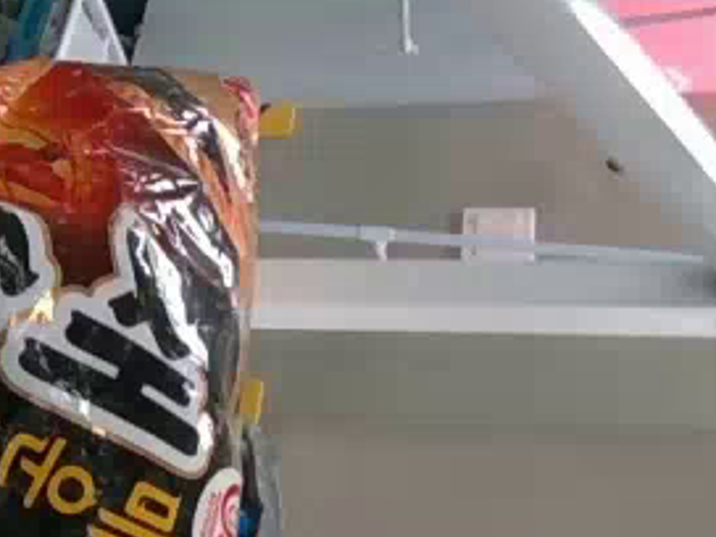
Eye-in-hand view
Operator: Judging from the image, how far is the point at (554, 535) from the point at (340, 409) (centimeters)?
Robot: 46.6 centimeters
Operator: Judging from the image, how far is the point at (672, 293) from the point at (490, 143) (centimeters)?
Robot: 159.1 centimeters
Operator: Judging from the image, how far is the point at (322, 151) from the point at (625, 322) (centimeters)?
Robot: 166.8 centimeters
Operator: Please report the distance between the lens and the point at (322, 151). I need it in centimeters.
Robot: 192.4 centimeters
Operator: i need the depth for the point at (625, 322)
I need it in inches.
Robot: 11.0 inches
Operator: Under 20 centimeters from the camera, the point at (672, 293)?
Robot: nope
